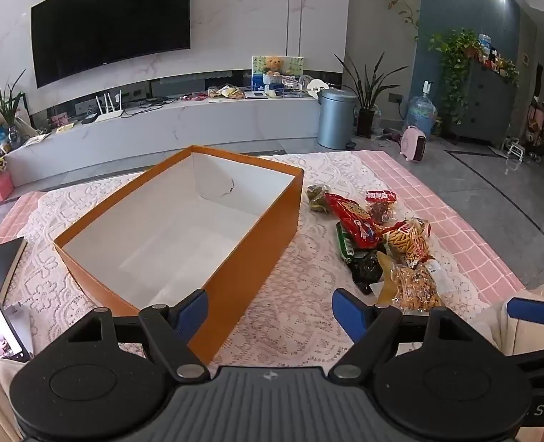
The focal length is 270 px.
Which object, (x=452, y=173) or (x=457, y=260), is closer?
(x=457, y=260)

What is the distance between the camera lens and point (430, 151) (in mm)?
1937

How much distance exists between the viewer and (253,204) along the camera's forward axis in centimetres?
45.4

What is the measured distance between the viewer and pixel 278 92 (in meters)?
1.666

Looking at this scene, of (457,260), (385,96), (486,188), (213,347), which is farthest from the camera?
(385,96)

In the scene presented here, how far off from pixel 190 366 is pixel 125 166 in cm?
176.3

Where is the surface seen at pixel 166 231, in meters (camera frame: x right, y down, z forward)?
(-0.177, 0.017, 0.426)

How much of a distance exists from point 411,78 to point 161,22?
7.027 ft

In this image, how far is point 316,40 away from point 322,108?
60.2 cm

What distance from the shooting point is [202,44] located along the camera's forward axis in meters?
1.489

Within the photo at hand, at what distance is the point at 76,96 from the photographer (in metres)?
1.407

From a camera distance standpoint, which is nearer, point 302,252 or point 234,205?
point 302,252

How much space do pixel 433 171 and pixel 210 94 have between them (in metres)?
1.660

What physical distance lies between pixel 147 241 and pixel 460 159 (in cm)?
246.7

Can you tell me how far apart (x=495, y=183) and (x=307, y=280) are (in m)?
2.228

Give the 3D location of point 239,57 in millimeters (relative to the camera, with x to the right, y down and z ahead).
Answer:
(-222, -1157, 1629)

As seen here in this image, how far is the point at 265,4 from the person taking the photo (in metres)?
1.400

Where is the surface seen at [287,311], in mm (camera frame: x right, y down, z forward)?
(20, 112, 318)

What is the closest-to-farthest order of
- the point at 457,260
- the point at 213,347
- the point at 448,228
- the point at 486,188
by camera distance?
the point at 213,347 < the point at 457,260 < the point at 448,228 < the point at 486,188

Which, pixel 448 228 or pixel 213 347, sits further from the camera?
pixel 448 228

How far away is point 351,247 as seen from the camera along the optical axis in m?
0.384

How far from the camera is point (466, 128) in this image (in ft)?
6.943

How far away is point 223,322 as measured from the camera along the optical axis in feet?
0.848
